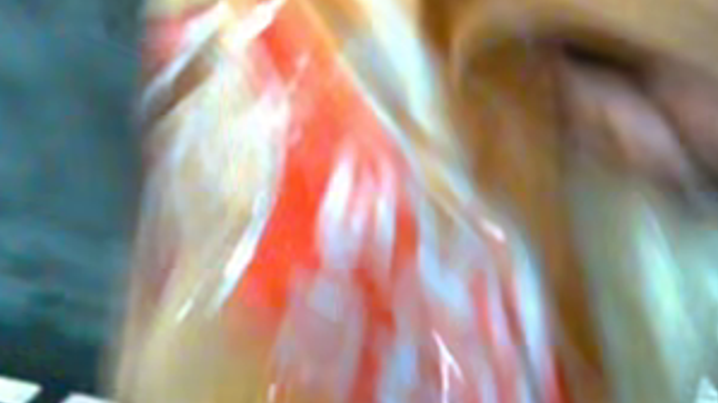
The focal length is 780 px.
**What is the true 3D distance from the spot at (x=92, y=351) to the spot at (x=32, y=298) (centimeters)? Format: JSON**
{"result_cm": 3.1}

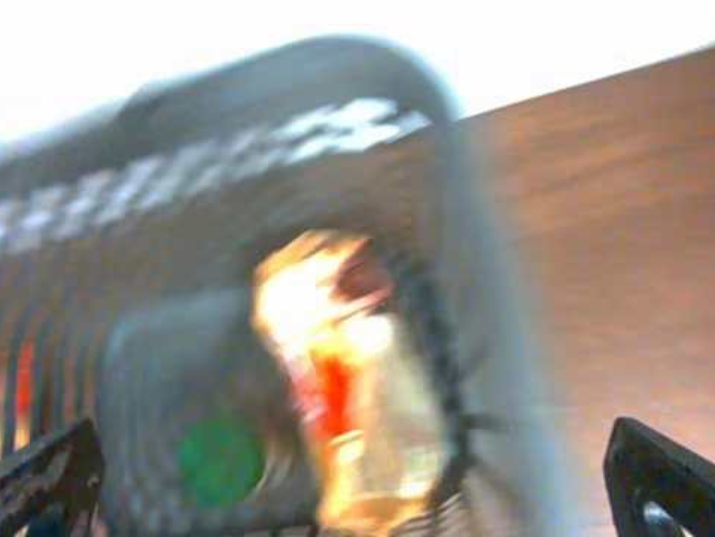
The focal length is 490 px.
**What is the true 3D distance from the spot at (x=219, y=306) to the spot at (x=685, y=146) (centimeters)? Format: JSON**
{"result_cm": 49.0}

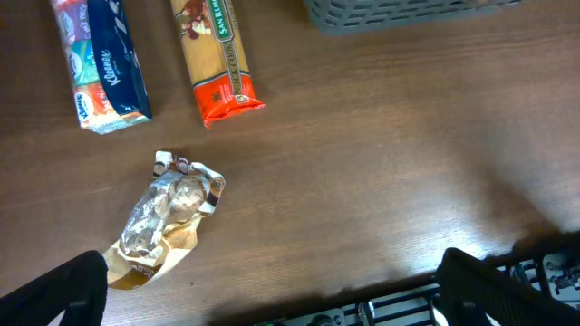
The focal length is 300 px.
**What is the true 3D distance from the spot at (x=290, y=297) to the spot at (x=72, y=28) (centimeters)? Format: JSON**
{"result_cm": 45.3}

